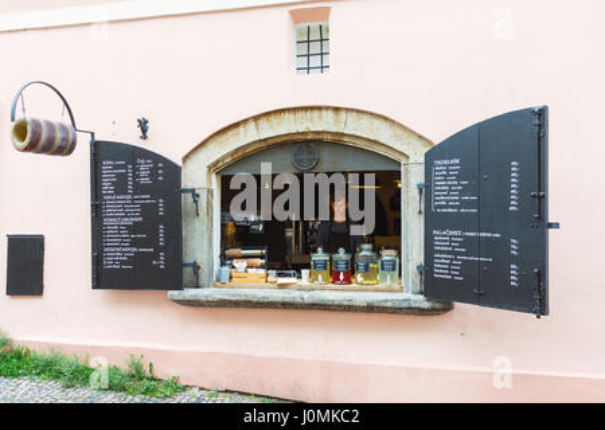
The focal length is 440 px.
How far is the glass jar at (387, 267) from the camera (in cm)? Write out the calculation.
Edges: (389, 249), (388, 286)
Physical span ~ 39.4 cm
Span in the image = sqrt((389 - 388)**2 + (286 - 249)**2) = 37 px
Distance from the camera = focal length * physical span / span in the image = 440 * 39.4 / 37 = 468.5 cm
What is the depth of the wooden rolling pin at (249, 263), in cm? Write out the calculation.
Edges: (232, 263), (265, 263)
Physical span ~ 39.2 cm
Span in the image = 265 - 232 = 33 px
Distance from the camera = focal length * physical span / span in the image = 440 * 39.2 / 33 = 522.7 cm
